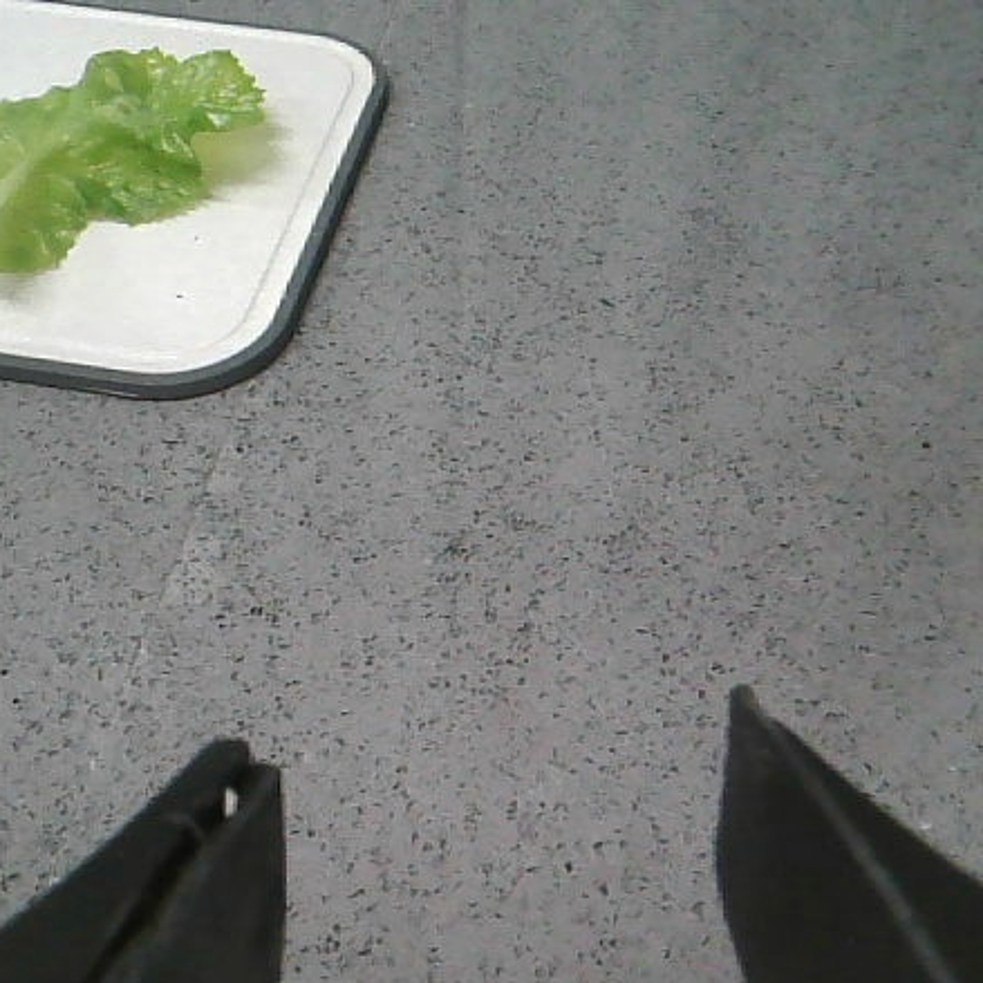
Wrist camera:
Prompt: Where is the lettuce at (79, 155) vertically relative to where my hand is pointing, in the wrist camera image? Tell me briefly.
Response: About 4.9 cm up.

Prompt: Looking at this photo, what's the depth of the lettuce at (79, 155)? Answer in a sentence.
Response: Its depth is about 43.4 cm.

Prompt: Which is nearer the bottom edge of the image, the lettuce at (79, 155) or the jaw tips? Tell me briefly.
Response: The jaw tips are nearer the bottom of the image than the lettuce at (79, 155).

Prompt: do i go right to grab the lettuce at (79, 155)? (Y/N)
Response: N

